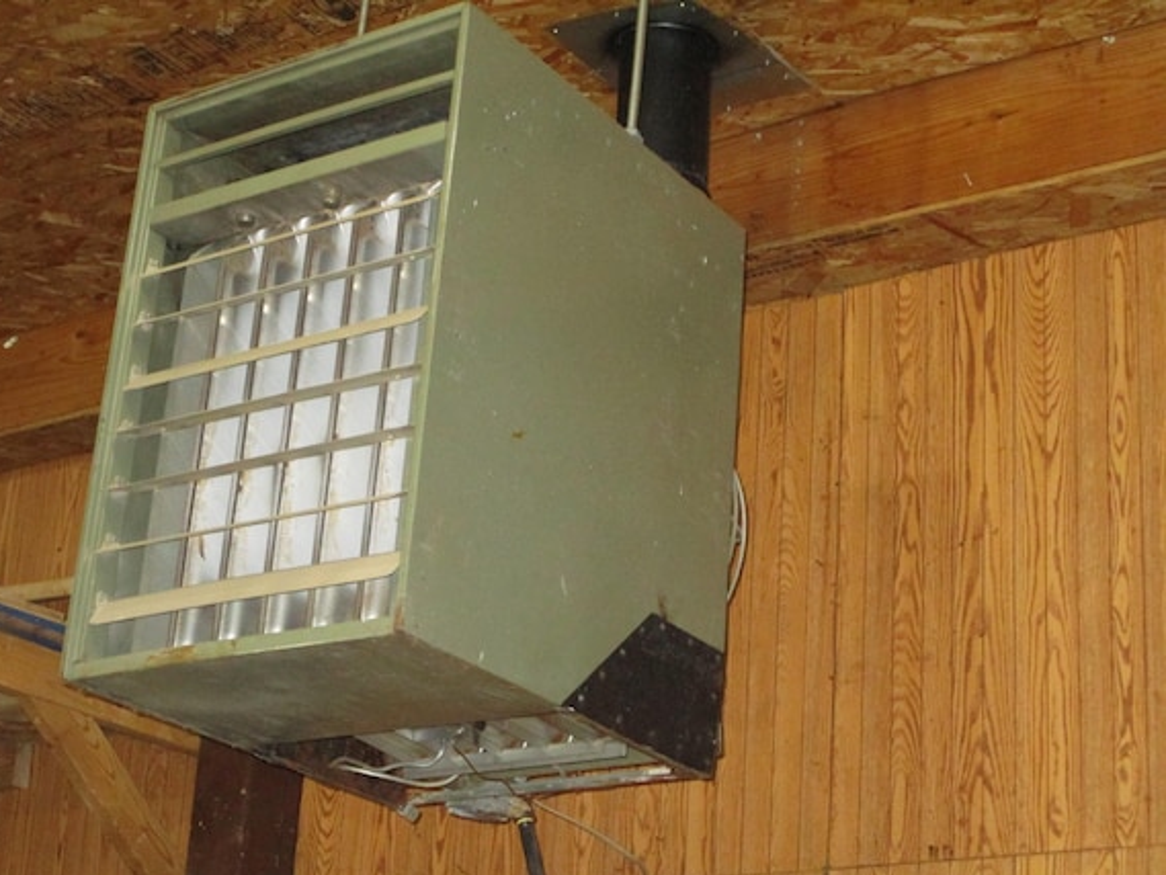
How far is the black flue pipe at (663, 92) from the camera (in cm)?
280.3
